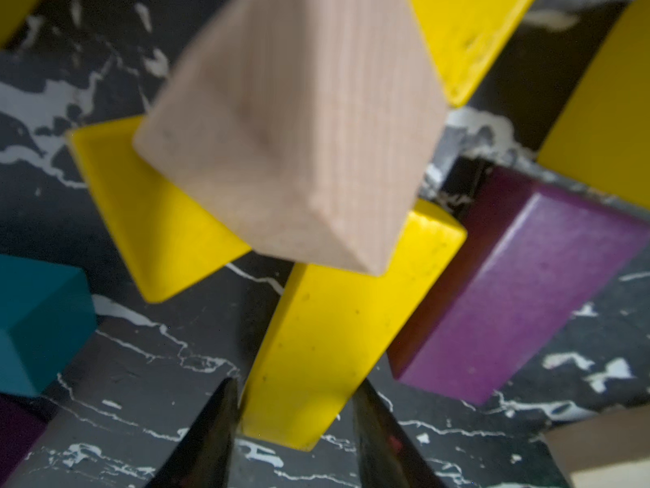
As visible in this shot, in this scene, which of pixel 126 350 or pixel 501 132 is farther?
pixel 126 350

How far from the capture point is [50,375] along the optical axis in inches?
2.83

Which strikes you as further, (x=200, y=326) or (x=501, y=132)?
(x=200, y=326)

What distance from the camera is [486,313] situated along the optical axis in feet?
0.226

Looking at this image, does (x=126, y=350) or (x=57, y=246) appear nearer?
(x=57, y=246)

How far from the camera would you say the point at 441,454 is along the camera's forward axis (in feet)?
0.421

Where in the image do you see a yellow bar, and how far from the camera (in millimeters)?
(337, 329), 71 millimeters

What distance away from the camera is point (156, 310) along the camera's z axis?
0.086 metres

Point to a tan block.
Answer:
(295, 140)

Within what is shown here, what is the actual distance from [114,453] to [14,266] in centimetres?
11.1

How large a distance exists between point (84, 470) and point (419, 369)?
0.613 feet

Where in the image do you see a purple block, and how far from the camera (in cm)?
(527, 295), 6.6 cm

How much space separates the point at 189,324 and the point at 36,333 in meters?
0.039

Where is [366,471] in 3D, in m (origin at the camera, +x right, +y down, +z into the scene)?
(0.012, 0.066, 0.088)

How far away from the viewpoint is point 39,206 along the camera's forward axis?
0.224 feet

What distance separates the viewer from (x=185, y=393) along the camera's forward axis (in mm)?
107

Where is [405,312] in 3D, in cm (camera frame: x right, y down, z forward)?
(1.9, 1.6, 7.0)

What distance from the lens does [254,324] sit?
3.54 inches

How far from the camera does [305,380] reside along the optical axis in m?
0.080

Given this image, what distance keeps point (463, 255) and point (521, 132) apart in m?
0.028
